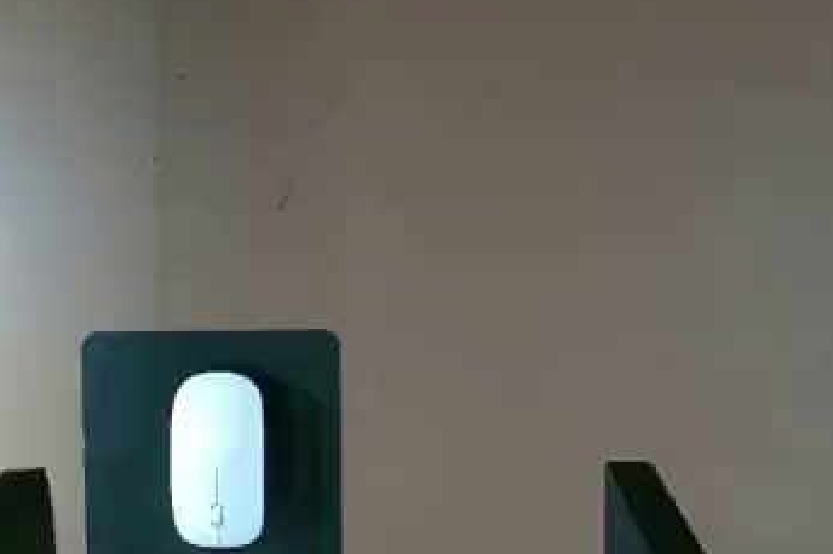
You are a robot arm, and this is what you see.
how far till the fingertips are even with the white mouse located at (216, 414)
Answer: about 15.5 in
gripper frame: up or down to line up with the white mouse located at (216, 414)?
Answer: down
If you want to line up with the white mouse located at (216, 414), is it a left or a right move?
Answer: left
